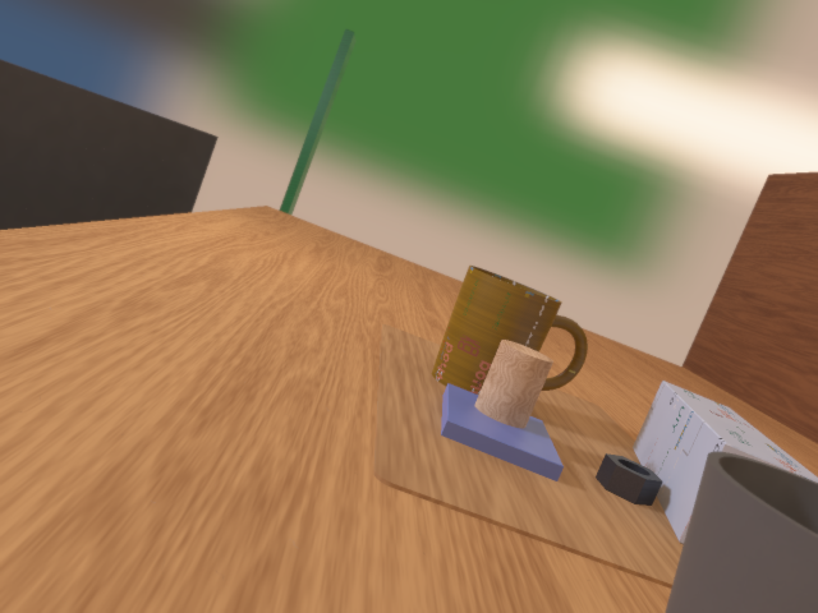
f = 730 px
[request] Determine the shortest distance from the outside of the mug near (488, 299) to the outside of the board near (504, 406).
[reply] 2.4 cm.
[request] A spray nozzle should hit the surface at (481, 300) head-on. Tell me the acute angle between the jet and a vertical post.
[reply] 88°.
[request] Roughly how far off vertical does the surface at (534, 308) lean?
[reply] 1°.
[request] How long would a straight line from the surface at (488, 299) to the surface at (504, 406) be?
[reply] 9.9 cm.
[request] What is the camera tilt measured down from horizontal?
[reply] 7°.
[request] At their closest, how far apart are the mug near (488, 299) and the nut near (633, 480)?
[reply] 10.5 cm.
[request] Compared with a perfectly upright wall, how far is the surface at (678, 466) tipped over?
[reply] 0°.
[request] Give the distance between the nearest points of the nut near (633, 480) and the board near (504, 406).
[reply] 3.2 cm.
